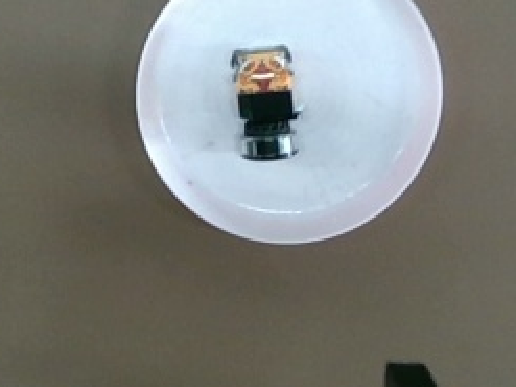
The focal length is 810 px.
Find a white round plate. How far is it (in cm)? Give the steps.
Location: (358, 40)
Opposite edges: (136, 94), (441, 94)
Apparent size = 441 - 136 = 305 px
True size ≈ 18.8 cm
Depth = focal length × true size / apparent size = 810 × 18.8 / 305 = 49.9 cm
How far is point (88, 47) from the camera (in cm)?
50.8
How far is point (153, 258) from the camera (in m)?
0.53
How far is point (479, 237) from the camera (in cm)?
52.7
